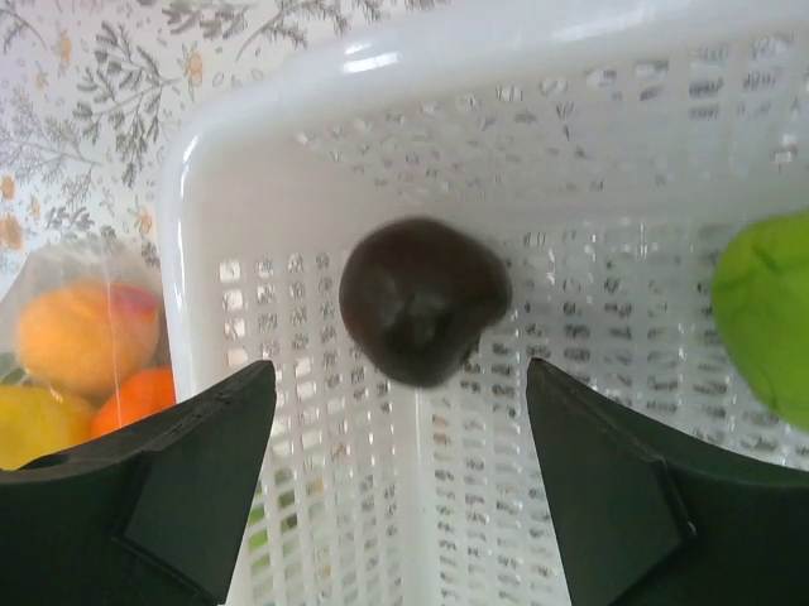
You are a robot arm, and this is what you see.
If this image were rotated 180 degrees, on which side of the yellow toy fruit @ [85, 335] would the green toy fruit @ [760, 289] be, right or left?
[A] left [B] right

[A]

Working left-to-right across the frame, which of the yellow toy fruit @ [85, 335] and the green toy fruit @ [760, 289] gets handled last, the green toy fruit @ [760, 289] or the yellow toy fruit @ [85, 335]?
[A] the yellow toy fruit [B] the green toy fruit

[B]

